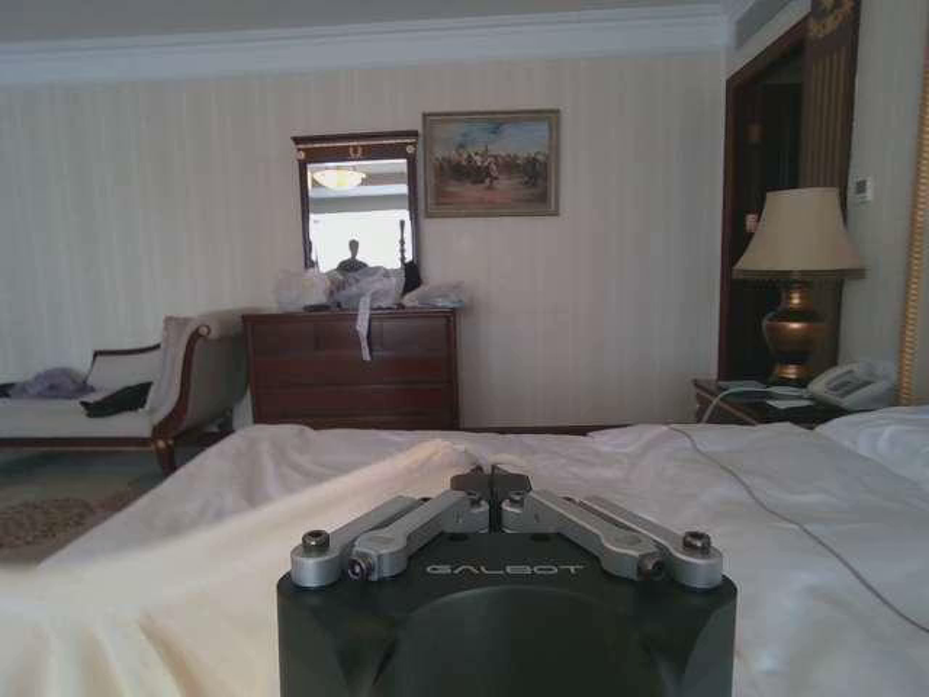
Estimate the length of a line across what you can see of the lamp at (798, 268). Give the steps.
Physical span ≈ 58.3 cm
Edge pixels: (766, 340), (834, 189)
Span in pixels = √((834 − 766)² + (340 − 189)²) = 166 px
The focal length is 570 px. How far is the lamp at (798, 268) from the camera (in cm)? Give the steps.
Depth = focal length × physical span ÷ span in pixels = 570 × 58.3 ÷ 166 = 200.2 cm
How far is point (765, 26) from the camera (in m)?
2.81
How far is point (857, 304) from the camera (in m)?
2.15
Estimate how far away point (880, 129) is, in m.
2.00
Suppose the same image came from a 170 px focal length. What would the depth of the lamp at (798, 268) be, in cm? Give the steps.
Depth = focal length × physical span ÷ span in pixels = 170 × 58.3 ÷ 166 = 59.7 cm
